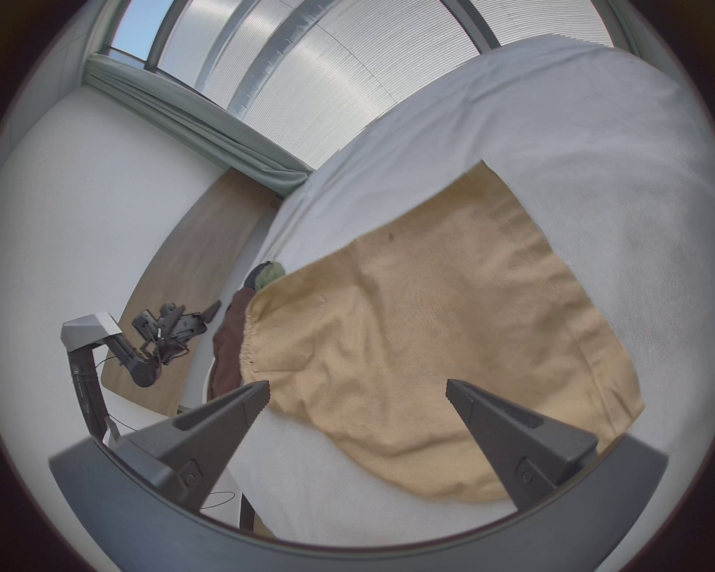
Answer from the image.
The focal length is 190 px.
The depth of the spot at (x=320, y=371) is 21 centimetres.
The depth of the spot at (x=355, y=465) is 14 centimetres.
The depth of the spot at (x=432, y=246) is 19 centimetres.
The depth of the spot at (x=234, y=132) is 85 centimetres.
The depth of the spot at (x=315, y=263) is 29 centimetres.
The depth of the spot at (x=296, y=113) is 87 centimetres.
